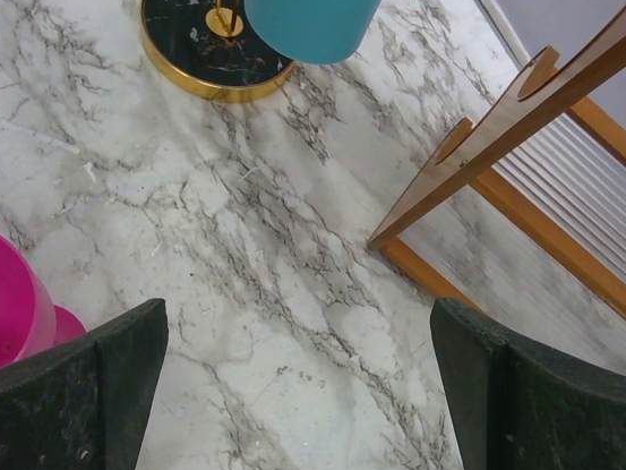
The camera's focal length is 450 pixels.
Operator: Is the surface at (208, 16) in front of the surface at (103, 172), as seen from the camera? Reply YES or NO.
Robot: NO.
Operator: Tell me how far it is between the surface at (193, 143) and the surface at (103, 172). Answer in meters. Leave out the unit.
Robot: 0.081
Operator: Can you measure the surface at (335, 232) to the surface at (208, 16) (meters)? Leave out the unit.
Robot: 0.243
